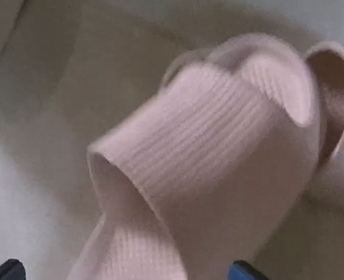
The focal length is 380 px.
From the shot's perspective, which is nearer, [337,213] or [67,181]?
[337,213]

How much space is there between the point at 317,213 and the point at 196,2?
206 mm

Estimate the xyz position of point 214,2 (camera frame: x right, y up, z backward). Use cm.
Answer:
(4.0, 12.3, -32.3)

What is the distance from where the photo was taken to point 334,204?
9.65 inches

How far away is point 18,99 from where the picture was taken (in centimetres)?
33.7

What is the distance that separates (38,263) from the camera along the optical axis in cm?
27.7

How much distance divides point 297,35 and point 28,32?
0.261 metres

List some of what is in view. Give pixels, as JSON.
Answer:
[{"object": "pink ribbed slide slipper", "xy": [182, 165]}]

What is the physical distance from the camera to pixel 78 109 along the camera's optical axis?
317mm

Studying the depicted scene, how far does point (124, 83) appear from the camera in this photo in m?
0.315

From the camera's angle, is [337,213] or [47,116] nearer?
[337,213]

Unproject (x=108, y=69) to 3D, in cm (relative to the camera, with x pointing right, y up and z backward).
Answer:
(-5.5, 6.1, -32.3)

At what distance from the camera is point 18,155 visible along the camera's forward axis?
316mm

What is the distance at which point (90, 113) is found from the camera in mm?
312

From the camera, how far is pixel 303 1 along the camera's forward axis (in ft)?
0.999

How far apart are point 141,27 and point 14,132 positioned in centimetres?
15.0

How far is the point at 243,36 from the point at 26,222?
0.780 feet
